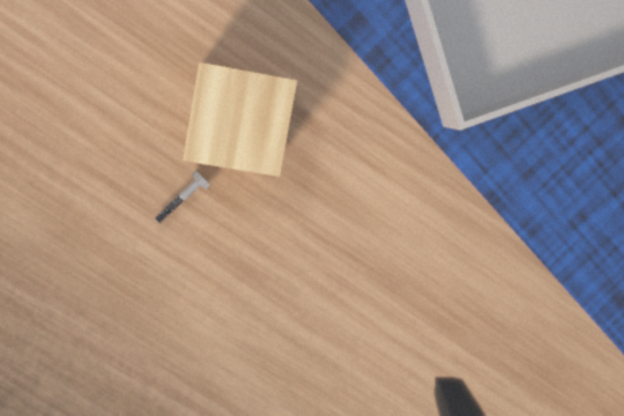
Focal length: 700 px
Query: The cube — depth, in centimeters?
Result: about 27.2 cm
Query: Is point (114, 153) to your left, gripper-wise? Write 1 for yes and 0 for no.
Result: 1
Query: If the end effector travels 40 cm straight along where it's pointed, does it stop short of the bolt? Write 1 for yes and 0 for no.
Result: 0
